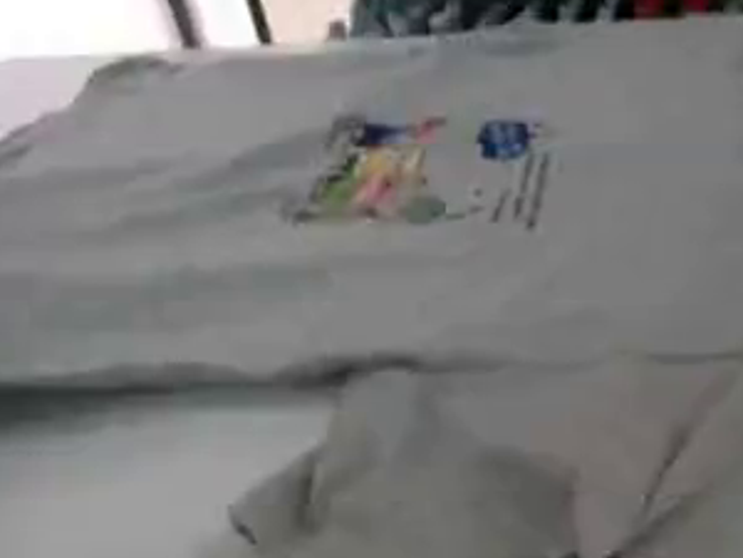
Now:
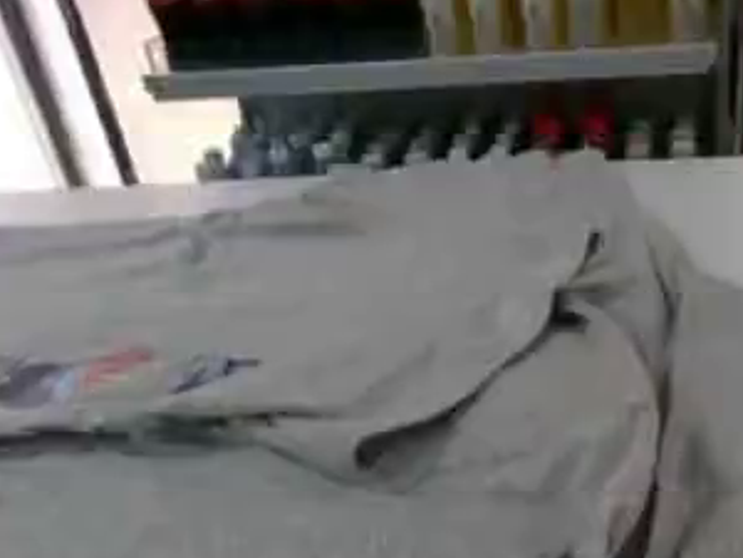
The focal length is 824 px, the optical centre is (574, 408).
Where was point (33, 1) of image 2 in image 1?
out of view
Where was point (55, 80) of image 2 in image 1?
out of view
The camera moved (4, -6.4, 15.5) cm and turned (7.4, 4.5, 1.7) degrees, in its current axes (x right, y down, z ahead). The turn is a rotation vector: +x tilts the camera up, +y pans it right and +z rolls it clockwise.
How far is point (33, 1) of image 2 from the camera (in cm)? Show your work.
Same point in image 1: out of view, so can't triangulate
Estimated depth ≈ 188.2 cm
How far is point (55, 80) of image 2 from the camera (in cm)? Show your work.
Same point in image 1: out of view, so can't triangulate
Estimated depth ≈ 197.3 cm
